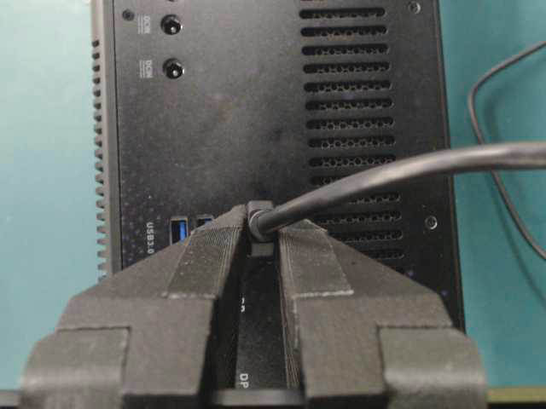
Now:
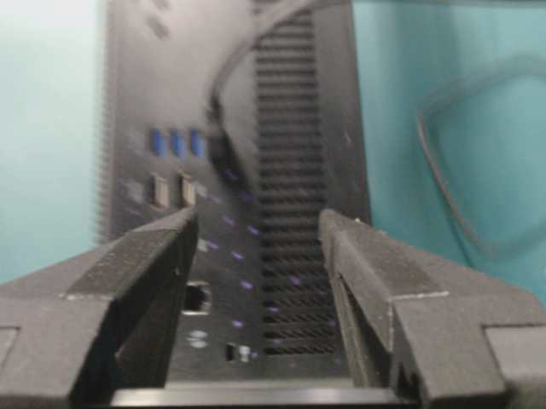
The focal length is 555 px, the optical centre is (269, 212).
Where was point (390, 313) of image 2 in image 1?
on the gripper
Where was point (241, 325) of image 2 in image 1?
out of view
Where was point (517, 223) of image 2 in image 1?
out of view
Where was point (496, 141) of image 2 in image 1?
out of view
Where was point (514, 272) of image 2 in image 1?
out of view
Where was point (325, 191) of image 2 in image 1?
hidden
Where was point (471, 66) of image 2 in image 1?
[534, 21]
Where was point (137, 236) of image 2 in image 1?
on the gripper
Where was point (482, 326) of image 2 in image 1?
on the gripper
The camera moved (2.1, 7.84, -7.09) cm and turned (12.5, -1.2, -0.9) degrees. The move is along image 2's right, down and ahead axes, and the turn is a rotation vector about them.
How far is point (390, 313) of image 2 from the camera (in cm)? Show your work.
In image 1: it moves with the camera, so can't triangulate
Depth by eye: about 8.4 cm
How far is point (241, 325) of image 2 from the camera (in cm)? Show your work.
In image 1: out of view, so can't triangulate
Depth by eye: about 22.8 cm
